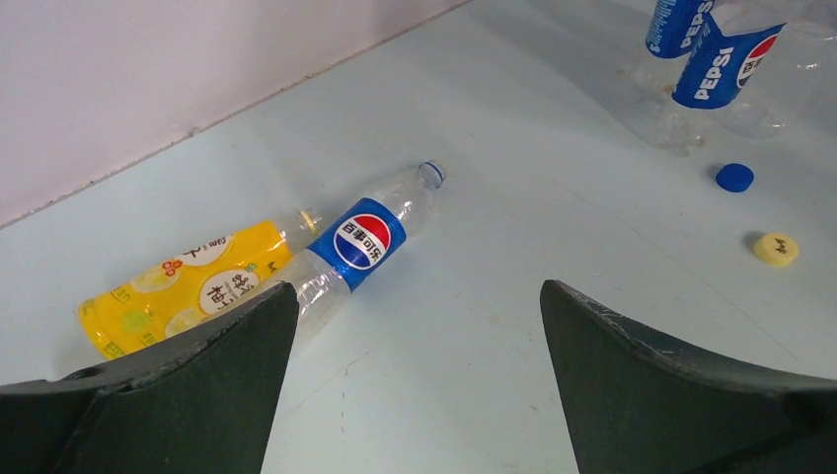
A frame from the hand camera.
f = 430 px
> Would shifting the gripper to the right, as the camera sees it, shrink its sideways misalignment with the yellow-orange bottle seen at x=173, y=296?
no
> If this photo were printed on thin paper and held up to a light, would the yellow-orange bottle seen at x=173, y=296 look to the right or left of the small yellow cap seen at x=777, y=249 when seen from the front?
left
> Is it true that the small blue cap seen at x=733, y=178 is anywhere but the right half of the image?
no
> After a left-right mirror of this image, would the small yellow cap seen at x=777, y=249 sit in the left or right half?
left
